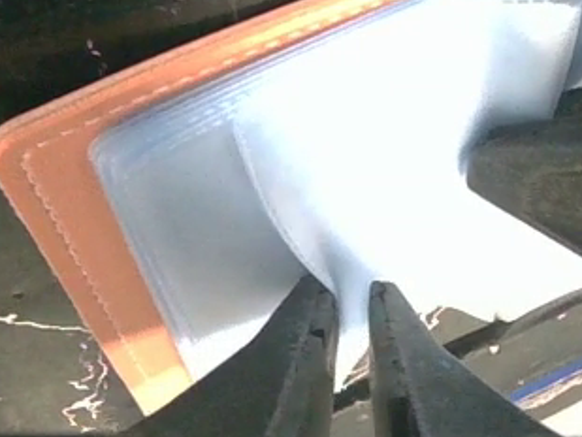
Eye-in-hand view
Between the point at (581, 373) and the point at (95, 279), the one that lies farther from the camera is the point at (581, 373).
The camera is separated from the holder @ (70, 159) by 106 millimeters.
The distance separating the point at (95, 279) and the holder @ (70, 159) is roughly 25 millimeters.
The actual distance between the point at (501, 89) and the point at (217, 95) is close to 46 millimeters.
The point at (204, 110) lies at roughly 107 millimeters from the camera.
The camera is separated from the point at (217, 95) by 105 millimeters.
